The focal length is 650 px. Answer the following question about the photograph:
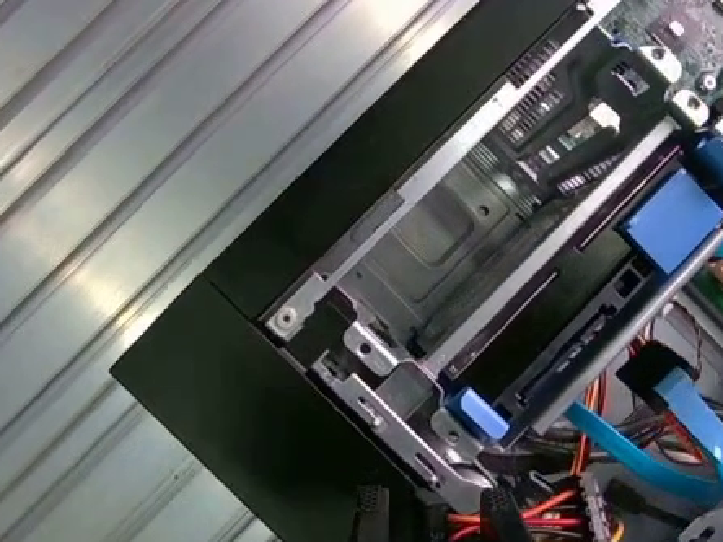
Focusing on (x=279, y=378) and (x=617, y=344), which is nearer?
(x=279, y=378)

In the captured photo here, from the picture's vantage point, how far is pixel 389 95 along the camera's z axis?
172 millimetres

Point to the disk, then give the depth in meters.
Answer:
(585,340), 0.193 meters

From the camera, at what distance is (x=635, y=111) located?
8.27 inches

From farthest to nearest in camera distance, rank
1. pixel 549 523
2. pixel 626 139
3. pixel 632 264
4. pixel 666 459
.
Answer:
pixel 666 459, pixel 626 139, pixel 632 264, pixel 549 523

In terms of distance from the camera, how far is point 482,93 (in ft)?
0.57

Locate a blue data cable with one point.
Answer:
(701,420)

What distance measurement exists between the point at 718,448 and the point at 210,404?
13.1 centimetres

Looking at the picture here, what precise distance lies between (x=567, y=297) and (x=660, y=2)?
22.8cm

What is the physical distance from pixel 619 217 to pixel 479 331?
0.06 m

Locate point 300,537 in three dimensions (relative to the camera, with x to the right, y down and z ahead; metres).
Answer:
(-0.016, 0.070, 0.170)

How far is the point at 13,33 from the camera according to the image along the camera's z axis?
1.150 feet

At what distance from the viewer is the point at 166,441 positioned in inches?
13.60

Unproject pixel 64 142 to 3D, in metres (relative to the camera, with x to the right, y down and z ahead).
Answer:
(-0.158, -0.069, 0.351)

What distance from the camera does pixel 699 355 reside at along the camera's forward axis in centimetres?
33.9

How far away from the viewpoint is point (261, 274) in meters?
0.17

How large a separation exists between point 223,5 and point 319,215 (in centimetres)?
23.1

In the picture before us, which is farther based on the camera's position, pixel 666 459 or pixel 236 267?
pixel 666 459

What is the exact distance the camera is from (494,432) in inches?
7.10
